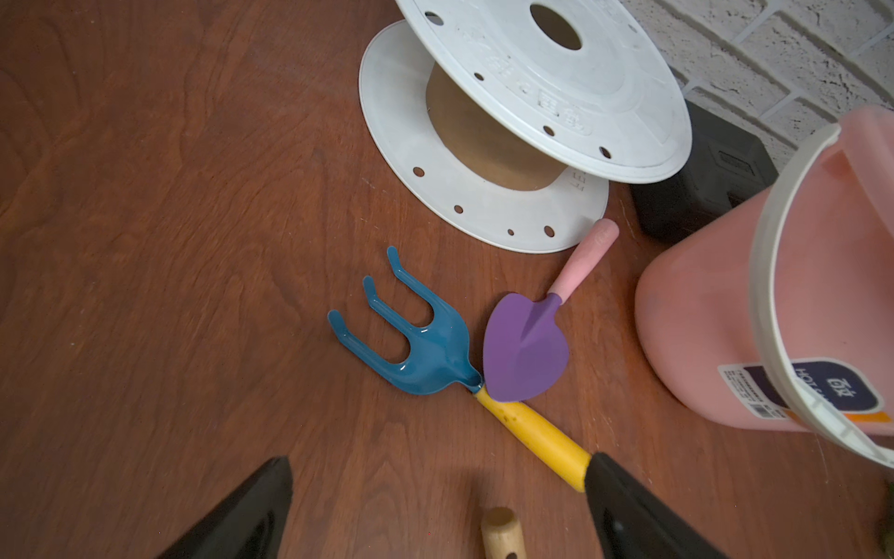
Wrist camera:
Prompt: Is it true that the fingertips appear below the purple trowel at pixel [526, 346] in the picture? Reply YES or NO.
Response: YES

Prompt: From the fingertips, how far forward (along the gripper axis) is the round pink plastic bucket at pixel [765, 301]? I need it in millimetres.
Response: about 101 mm

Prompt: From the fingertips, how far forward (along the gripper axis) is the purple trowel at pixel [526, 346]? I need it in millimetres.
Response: about 140 mm

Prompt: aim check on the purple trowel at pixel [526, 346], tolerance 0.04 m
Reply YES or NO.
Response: NO

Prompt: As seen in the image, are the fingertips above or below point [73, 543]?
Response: above

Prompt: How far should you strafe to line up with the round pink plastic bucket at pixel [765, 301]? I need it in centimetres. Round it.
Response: right: 19 cm

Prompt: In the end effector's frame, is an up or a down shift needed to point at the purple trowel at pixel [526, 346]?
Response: down

